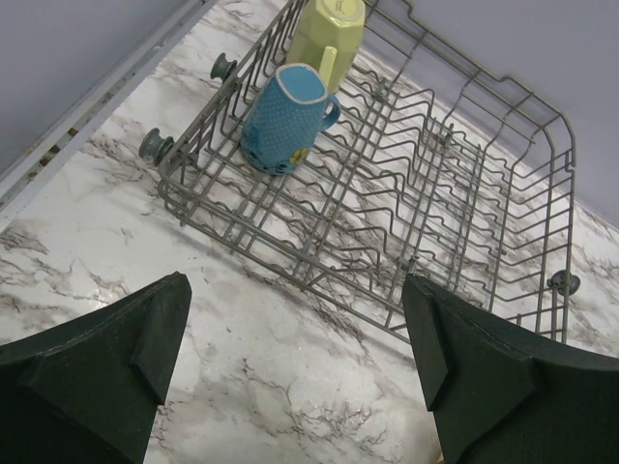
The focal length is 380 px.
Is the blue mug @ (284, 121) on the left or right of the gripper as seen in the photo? That's left.
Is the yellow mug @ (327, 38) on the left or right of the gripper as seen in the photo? That's right.
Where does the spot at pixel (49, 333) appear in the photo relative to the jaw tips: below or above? In the photo, the spot at pixel (49, 333) is below the jaw tips.
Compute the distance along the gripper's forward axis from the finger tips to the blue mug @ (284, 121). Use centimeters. It's 24.3 centimeters.
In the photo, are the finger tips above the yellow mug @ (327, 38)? No.
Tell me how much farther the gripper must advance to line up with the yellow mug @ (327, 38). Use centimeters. Looks like 36.2 centimeters.
